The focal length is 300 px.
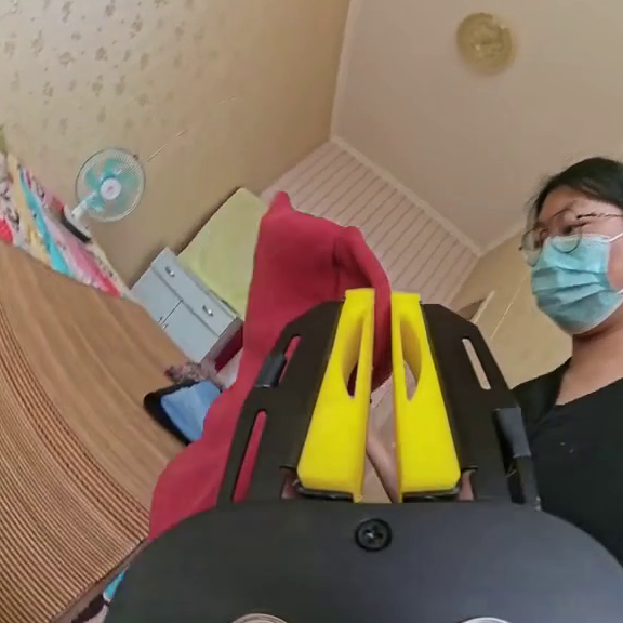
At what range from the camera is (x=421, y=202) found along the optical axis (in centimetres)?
378.3

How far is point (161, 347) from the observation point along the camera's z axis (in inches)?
56.66

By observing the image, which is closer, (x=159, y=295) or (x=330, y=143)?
(x=159, y=295)

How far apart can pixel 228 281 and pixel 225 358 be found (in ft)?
2.541

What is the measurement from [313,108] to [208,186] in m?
1.518

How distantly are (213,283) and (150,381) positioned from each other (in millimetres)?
2074

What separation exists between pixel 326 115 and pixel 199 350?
311.8 centimetres

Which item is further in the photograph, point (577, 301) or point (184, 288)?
point (184, 288)

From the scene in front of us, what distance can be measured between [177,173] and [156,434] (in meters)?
2.325

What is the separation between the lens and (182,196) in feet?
8.752

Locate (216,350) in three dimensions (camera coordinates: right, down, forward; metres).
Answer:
(-0.918, 0.375, 2.914)

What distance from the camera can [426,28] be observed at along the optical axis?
5.994 ft

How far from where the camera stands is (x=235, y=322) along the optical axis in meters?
2.926

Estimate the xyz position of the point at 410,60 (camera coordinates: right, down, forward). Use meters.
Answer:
(0.804, -2.423, 2.210)

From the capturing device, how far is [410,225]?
3.700 metres

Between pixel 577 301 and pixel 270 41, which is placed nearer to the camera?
pixel 577 301

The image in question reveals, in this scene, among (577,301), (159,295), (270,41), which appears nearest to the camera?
(577,301)

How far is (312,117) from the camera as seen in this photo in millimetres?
3247

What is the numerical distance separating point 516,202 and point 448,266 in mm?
1209

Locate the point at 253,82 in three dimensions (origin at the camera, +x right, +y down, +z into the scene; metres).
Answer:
(-0.608, -1.927, 2.204)

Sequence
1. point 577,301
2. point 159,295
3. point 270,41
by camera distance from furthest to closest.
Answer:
point 159,295 → point 270,41 → point 577,301

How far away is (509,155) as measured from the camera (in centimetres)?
231.8

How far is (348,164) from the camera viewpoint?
12.561ft
